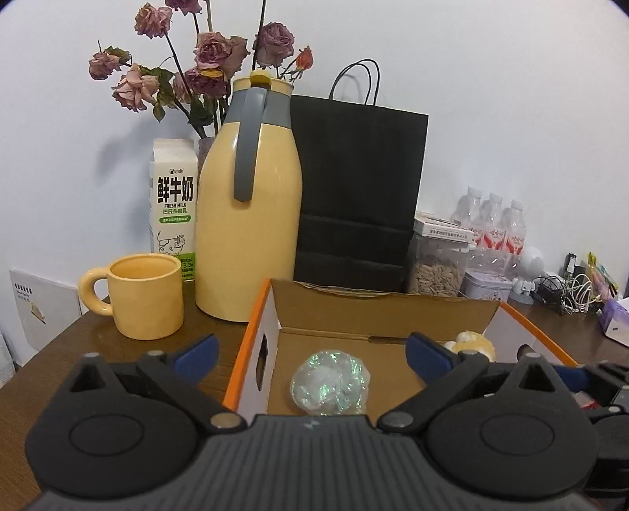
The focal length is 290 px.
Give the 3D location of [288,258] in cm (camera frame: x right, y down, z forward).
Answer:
(-3.2, -0.6, 38.1)

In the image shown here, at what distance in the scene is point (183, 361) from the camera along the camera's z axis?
10.4 centimetres

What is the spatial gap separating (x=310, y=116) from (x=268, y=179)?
19.0 centimetres

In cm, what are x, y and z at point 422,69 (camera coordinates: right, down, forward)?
(22.9, -40.5, 48.8)

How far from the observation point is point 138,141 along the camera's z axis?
53.6 centimetres

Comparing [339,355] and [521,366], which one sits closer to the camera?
[521,366]

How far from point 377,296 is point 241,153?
0.23 meters

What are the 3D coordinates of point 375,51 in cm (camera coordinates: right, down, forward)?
(12.8, -43.5, 47.9)

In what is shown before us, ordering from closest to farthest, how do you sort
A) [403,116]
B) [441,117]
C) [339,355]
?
1. [339,355]
2. [403,116]
3. [441,117]

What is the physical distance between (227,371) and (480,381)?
252mm

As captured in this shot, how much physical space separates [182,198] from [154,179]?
2.17 inches

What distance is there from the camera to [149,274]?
1.127ft

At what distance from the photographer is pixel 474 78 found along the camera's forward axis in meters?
0.48

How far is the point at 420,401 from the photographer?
6.7 cm

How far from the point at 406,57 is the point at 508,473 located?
666 millimetres

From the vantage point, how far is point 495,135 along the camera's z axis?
0.52 meters

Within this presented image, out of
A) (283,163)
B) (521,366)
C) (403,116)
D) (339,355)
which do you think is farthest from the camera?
(403,116)

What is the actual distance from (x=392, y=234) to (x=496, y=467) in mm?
458

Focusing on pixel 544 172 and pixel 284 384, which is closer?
pixel 284 384

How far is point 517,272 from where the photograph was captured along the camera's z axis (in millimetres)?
581

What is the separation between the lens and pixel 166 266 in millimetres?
343

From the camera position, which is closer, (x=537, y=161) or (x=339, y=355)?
(x=339, y=355)

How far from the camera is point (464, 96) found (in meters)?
0.50
